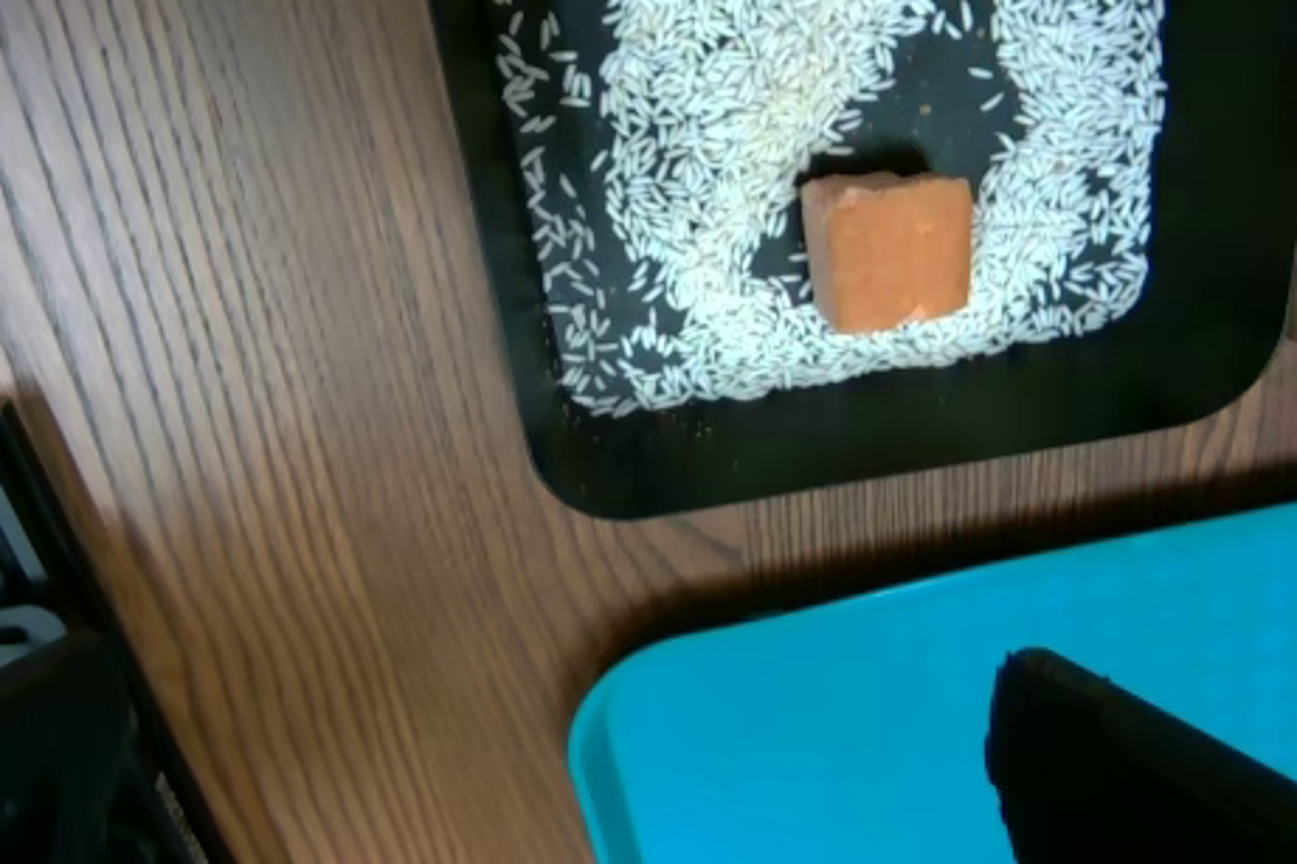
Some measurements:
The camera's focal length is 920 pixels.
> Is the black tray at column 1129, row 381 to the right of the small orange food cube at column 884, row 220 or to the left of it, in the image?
right
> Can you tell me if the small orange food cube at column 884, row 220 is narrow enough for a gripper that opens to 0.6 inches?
No.
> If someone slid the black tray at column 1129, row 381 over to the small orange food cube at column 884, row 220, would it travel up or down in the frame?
up
